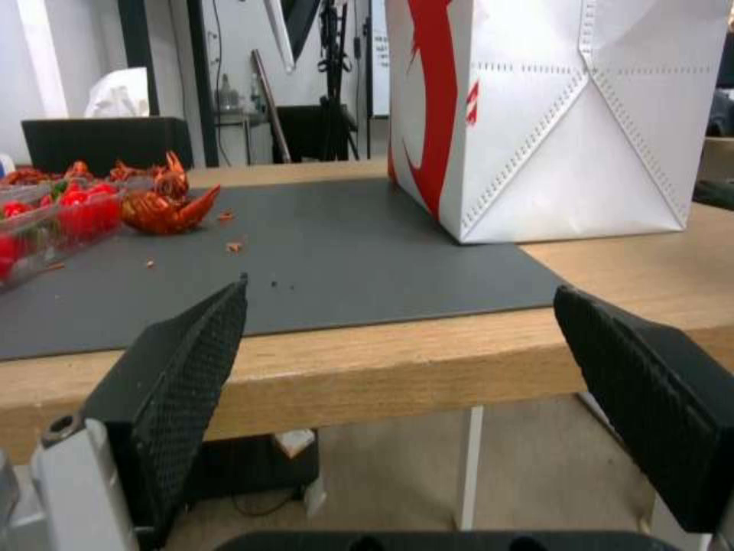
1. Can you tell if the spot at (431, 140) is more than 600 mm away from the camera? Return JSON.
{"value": false}
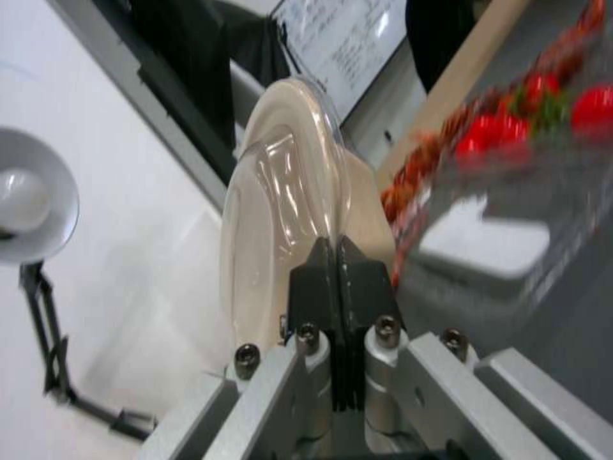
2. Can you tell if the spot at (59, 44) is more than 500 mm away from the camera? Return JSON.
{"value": true}
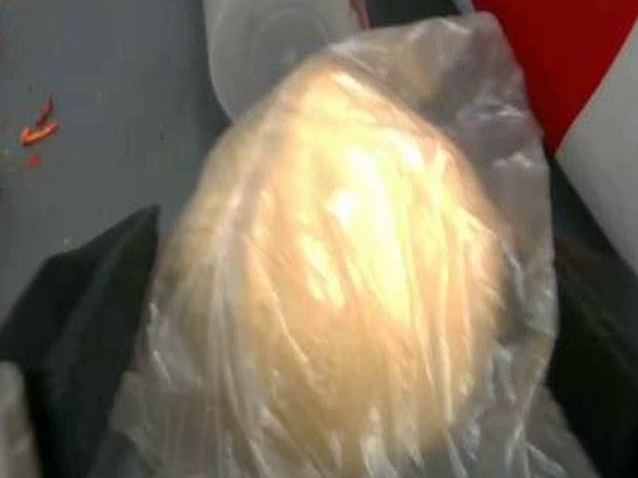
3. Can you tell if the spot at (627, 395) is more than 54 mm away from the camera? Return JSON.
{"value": true}
